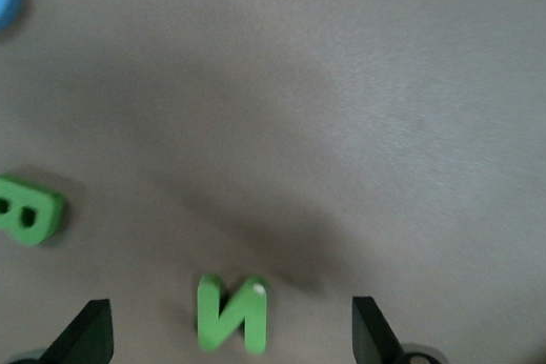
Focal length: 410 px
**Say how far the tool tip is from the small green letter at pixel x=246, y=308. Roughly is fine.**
Around 1 cm

